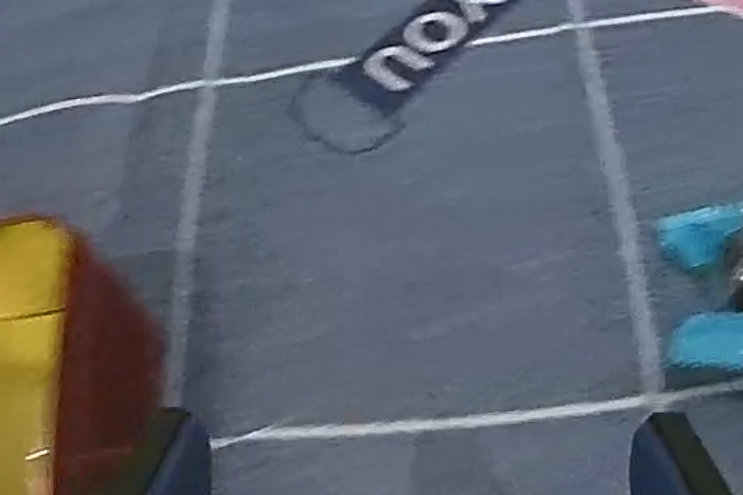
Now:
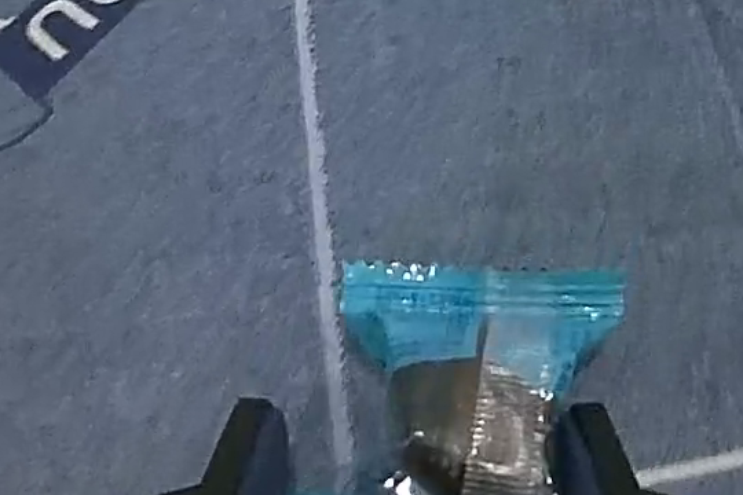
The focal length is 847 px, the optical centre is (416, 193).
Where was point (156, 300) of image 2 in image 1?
[508, 254]
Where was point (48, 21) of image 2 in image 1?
[386, 61]
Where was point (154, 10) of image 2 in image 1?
[476, 57]
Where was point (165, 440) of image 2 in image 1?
[527, 346]
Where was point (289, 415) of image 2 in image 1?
[615, 326]
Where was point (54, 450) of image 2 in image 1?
[434, 357]
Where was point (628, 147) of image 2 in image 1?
out of view
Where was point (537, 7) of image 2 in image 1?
out of view
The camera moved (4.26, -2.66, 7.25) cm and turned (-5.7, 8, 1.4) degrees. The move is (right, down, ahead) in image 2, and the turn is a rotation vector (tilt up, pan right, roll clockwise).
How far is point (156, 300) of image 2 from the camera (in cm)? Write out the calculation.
In image 1: (508, 254)
Lens distortion: too large to triangulate
Depth by eye: about 15.5 cm
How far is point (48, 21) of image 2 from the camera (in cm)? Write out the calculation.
In image 1: (386, 61)
Lens distortion: too large to triangulate
Depth by eye: about 19.2 cm
